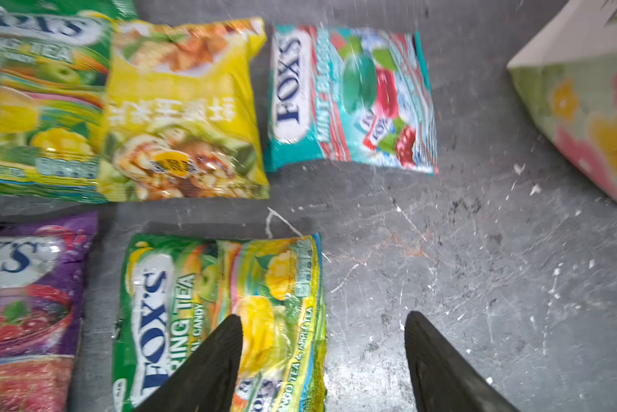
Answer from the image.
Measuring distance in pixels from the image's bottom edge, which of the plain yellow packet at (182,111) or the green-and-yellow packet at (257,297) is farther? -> the plain yellow packet
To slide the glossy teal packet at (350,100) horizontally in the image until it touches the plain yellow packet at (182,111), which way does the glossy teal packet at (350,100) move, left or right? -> left
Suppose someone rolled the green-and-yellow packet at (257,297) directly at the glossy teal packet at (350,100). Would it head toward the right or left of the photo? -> right
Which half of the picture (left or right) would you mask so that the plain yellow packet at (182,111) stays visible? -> right
